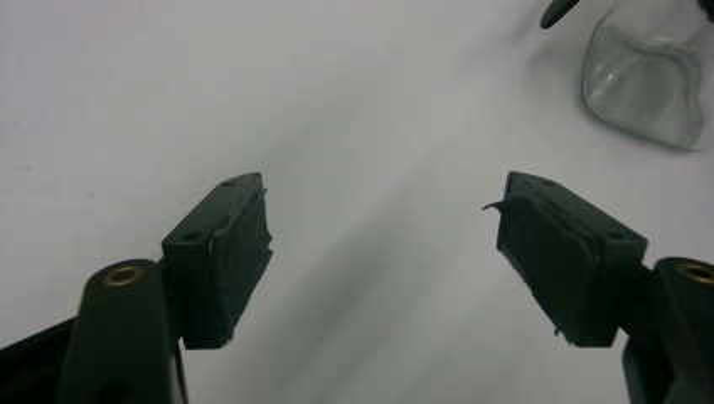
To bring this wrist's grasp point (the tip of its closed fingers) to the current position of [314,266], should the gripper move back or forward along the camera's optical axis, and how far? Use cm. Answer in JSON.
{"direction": "forward", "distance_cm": 4.7}

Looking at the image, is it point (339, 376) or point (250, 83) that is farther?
point (250, 83)

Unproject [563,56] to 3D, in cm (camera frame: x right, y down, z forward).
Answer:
(11.6, -8.3, 20.5)

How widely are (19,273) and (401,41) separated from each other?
0.671ft

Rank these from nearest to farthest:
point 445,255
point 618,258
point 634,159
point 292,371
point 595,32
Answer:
point 618,258
point 292,371
point 445,255
point 634,159
point 595,32

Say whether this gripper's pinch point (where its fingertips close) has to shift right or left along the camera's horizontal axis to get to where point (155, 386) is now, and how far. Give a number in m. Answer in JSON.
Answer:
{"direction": "left", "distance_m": 0.037}

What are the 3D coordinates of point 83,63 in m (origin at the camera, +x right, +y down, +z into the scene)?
(-0.134, -0.068, 0.177)

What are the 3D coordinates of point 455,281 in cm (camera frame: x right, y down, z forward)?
(4.4, 3.5, 16.2)

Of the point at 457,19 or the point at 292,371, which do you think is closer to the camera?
the point at 292,371

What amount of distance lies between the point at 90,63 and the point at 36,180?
0.062 m

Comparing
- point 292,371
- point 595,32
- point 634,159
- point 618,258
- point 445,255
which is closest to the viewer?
point 618,258

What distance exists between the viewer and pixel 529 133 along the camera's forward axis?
0.189 metres

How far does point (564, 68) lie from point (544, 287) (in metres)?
0.167

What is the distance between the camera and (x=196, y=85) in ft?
0.587

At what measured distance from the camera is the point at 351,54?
0.630 feet

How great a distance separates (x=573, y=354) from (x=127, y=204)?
0.205 metres

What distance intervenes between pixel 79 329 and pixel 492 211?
161mm

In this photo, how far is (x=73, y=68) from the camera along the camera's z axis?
17.5cm

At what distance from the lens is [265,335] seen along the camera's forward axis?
14.9 cm

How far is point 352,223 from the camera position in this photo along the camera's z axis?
0.545 feet

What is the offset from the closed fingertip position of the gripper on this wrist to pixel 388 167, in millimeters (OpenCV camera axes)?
(5, -19, 64)

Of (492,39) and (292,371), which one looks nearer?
(292,371)

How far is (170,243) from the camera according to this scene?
7.1cm

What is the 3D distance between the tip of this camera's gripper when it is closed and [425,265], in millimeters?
62

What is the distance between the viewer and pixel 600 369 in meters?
0.157

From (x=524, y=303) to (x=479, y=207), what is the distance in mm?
47

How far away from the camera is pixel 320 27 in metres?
0.195
